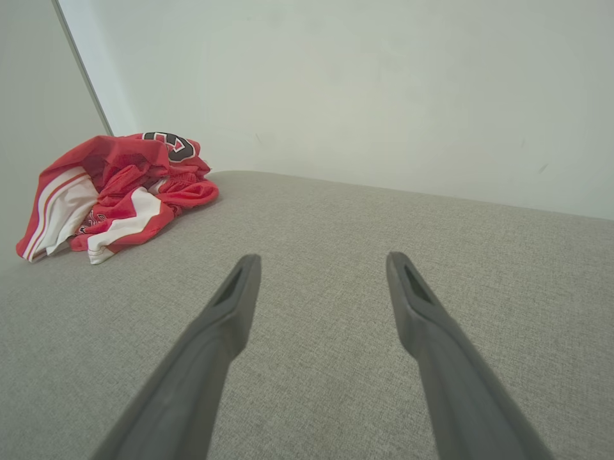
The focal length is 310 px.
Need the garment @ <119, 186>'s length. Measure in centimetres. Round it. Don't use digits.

Twenty-five centimetres

